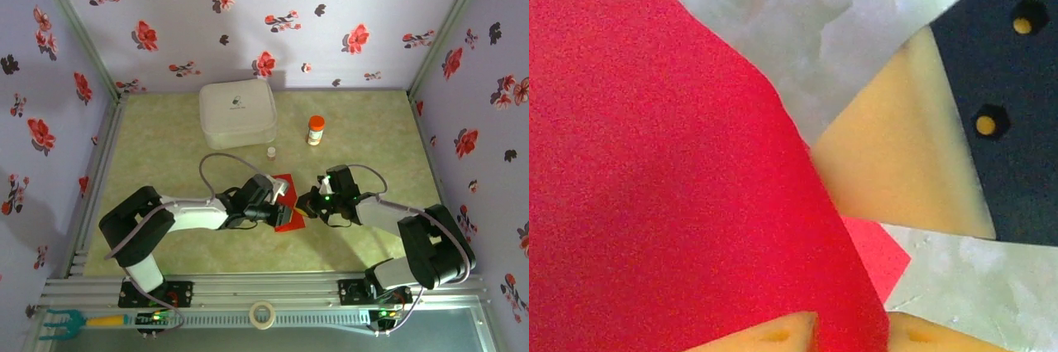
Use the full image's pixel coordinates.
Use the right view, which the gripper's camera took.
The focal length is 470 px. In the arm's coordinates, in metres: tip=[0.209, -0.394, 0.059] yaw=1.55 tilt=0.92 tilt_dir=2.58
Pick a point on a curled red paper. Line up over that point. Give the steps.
Curled red paper: at (618, 173)
Spot straight below the gripper: (759, 295)
Gap right in the image: about -0.040 m
Gap up in the image: about 0.029 m
Image right, in the arm's axes = (cos(yaw), sin(yaw)) = (cos(1.55), sin(1.55)) = (0.021, 1.000)
Image up, in the arm's axes = (-sin(yaw), cos(yaw)) = (-1.000, 0.021)
Move = gap right * image right + gap up * image up = -0.040 * (0.021, 1.000) + 0.029 * (-1.000, 0.021) = (-0.030, -0.039) m
Goal = tip + move = (0.209, -0.394) + (-0.030, -0.039) = (0.179, -0.433) m
Distance to move = sqrt((-0.030)^2 + (-0.039)^2) = 0.049 m
Already lined up (within 0.02 m)? 0.049 >= 0.02, so no
